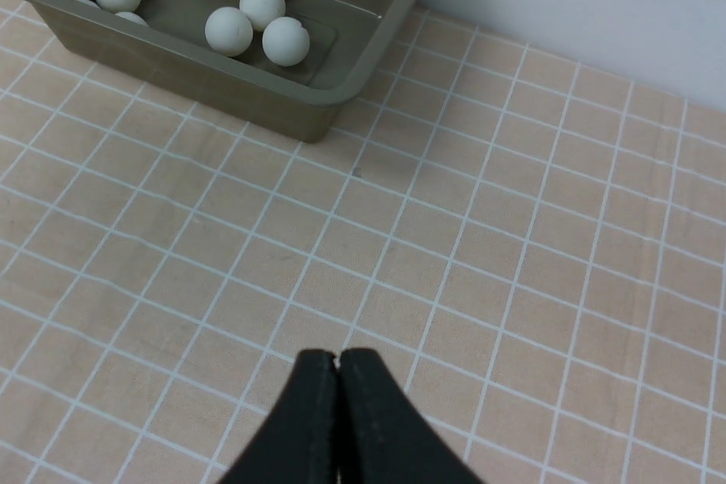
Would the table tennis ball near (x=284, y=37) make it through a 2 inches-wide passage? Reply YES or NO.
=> YES.
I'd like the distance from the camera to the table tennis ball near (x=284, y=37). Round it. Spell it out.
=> Twenty-three inches.
